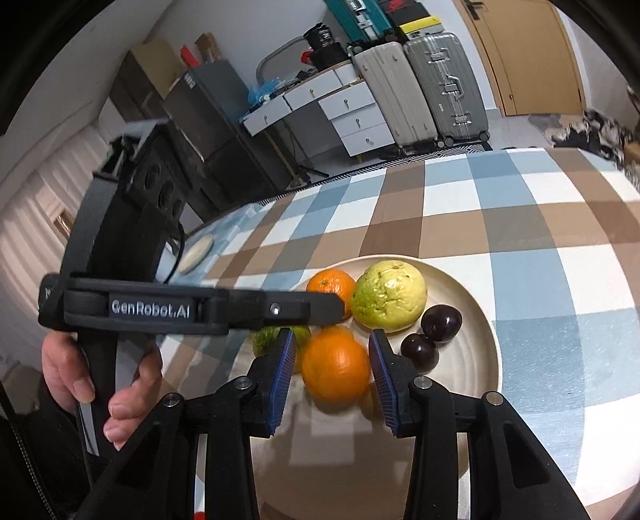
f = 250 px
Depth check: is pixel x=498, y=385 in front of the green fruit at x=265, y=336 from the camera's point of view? yes
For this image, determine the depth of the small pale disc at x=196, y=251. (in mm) 854 millimetres from the camera.
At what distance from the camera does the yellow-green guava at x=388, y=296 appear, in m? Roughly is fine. It's about 0.15 metres away.
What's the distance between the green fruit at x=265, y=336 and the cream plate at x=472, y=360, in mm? It comes to 140 millimetres.
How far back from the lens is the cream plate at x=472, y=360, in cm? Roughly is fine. 12 centimetres from the camera.
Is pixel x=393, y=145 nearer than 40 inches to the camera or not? no
